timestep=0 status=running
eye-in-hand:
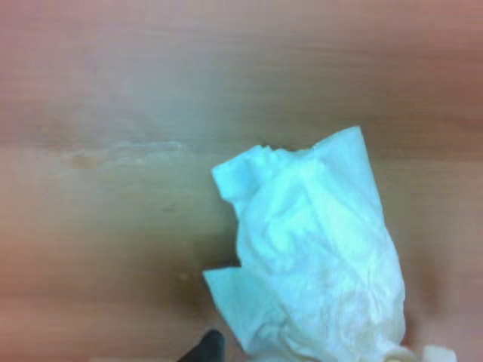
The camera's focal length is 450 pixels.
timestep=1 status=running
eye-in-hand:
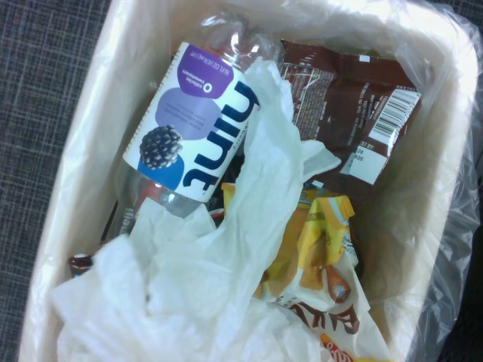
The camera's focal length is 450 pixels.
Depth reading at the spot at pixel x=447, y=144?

around 265 millimetres

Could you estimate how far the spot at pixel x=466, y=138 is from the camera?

around 264 millimetres

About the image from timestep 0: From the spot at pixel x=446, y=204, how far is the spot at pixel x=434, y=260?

around 21 millimetres

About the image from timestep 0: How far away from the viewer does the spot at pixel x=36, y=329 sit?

around 157 millimetres

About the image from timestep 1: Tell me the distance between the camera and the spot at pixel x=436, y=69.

around 277 millimetres

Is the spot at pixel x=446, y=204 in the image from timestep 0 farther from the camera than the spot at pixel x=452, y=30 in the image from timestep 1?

no

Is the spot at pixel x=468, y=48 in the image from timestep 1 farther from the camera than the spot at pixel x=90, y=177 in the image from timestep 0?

yes

